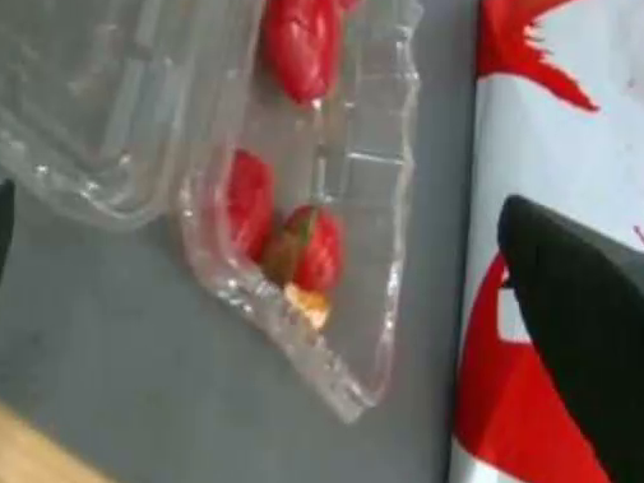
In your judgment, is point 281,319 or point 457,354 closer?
point 281,319

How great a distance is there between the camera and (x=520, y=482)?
302 millimetres

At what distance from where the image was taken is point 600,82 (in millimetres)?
339

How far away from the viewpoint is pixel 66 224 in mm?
139

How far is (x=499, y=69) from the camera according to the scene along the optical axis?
0.401 metres

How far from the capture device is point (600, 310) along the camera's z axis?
0.107m

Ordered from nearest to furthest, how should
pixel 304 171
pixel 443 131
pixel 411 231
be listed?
pixel 304 171
pixel 411 231
pixel 443 131

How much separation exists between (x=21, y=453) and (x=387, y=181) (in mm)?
160

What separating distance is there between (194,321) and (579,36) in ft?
0.905

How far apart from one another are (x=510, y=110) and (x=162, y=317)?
27.1 cm

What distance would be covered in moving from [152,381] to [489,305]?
0.223 m

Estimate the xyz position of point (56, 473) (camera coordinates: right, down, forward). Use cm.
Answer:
(-6.0, 3.9, 13.3)

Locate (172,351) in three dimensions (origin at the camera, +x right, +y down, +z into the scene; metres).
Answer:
(-0.041, 0.023, 0.167)

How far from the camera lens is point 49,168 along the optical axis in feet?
0.441

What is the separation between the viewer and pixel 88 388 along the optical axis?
142mm

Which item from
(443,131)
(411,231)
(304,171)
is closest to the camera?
(304,171)

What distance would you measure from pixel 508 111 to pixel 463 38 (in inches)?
2.00

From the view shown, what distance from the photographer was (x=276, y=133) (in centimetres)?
21.6

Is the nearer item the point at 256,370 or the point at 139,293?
the point at 139,293

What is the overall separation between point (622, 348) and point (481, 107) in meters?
0.320

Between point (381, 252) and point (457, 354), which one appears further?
point (457, 354)

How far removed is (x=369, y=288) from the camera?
0.237 meters

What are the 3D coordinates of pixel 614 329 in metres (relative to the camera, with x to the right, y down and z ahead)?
(0.044, 0.010, 0.104)
